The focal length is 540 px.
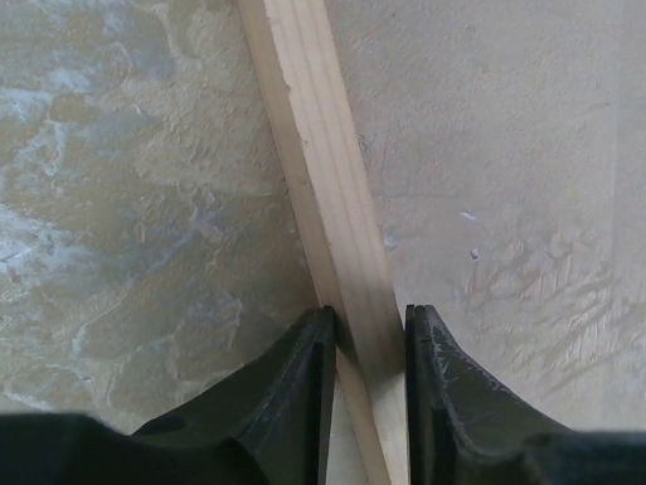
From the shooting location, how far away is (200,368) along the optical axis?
0.146 metres

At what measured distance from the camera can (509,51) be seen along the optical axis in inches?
6.64

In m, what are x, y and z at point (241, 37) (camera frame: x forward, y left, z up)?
(0.139, 0.020, 0.052)

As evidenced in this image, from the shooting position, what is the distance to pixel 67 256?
0.434 feet

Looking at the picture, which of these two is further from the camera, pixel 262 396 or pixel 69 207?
pixel 69 207

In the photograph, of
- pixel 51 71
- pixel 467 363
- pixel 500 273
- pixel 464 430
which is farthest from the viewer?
pixel 500 273

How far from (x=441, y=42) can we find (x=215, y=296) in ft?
0.324

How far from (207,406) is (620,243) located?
17.6 cm

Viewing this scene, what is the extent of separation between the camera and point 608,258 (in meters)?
0.196

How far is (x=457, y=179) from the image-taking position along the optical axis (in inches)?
6.58

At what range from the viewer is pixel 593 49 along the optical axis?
0.596 feet

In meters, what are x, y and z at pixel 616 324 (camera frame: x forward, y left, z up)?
(0.202, -0.117, -0.033)

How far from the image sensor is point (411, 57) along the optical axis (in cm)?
15.7

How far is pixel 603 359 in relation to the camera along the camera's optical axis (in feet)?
0.660

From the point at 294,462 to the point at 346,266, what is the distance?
0.193 ft

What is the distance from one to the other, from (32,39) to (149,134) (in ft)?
0.098

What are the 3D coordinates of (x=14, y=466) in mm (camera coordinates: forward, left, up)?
(35, 18, -13)

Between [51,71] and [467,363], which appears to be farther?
[51,71]

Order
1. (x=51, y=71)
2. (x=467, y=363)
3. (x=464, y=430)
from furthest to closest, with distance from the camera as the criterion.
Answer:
(x=51, y=71) → (x=467, y=363) → (x=464, y=430)

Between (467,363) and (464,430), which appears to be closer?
(464,430)

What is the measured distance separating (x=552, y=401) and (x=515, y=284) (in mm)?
50

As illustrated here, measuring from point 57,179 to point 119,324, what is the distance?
36mm

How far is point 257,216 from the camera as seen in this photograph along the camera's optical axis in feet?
0.481
